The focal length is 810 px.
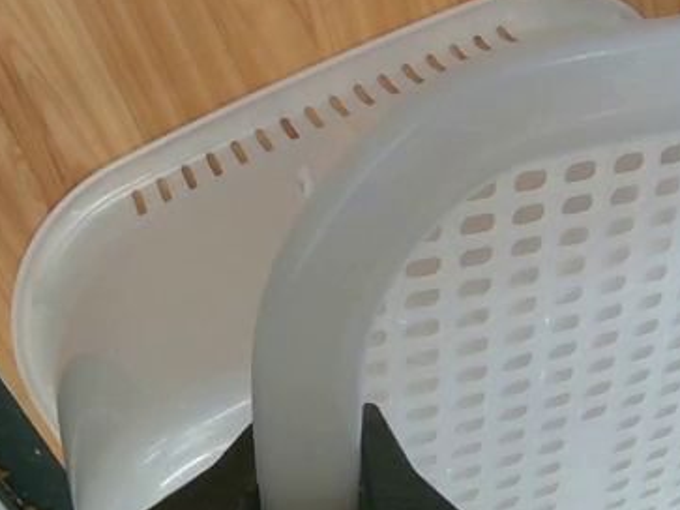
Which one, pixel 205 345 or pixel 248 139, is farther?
pixel 248 139

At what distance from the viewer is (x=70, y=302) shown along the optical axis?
346 millimetres

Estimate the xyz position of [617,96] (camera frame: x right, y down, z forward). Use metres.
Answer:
(0.034, -0.019, 0.101)

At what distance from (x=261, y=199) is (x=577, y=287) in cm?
13.6

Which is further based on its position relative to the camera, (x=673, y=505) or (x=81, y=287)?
(x=81, y=287)

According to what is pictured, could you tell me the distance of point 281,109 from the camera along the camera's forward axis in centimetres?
35.2

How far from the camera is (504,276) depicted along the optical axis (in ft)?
0.77

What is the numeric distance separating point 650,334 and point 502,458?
6.5 cm

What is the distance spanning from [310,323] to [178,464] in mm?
161

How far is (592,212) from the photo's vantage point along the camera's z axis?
235mm

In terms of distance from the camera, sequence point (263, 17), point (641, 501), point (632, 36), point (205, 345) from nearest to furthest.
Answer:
point (632, 36), point (205, 345), point (641, 501), point (263, 17)

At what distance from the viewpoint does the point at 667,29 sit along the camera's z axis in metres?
0.10

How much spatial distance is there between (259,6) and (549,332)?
7.11 inches

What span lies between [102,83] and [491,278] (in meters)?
0.18

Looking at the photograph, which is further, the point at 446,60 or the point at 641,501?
the point at 446,60

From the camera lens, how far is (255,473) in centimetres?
10.4

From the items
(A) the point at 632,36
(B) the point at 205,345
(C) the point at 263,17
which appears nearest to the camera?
(A) the point at 632,36

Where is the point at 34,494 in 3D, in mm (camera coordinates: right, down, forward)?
(-156, 123, 407)

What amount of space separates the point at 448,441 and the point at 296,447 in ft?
0.51

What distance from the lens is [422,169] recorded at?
9.3cm

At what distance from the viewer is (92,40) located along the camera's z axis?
1.054 feet

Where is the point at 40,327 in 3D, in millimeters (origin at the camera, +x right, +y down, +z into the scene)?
(-131, 32, 353)

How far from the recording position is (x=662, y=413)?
28.1 cm
